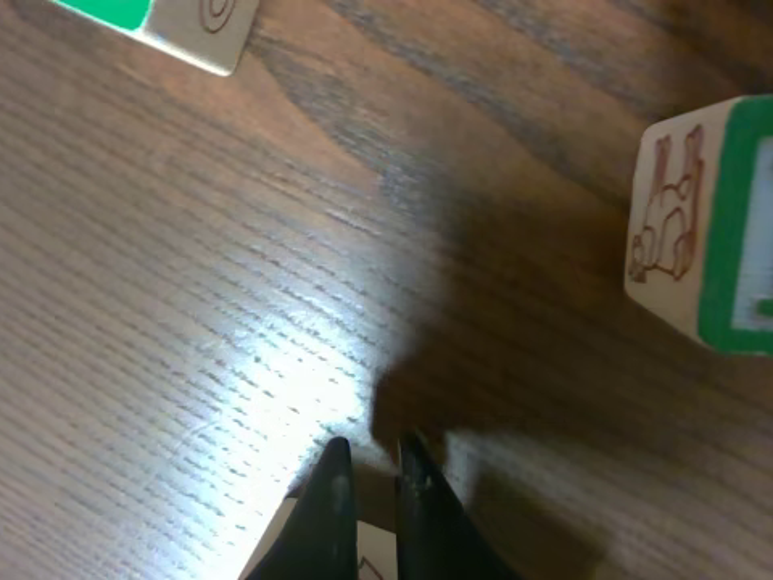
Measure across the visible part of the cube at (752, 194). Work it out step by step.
Actual size: about 3.0 cm
Endpoints: (752, 97), (752, 352)
Size in pixels = 352 - 97 = 255 px
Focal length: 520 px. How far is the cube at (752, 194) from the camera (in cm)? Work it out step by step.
Distance from the camera = focal length * actual size / size in pixels = 520 * 3.0 / 255 = 6.1 cm
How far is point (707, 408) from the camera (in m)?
0.094
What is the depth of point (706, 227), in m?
0.063
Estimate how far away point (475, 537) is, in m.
0.060
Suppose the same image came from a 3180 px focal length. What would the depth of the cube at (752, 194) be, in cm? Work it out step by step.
Distance from the camera = focal length * actual size / size in pixels = 3180 * 3.0 / 255 = 37.4 cm
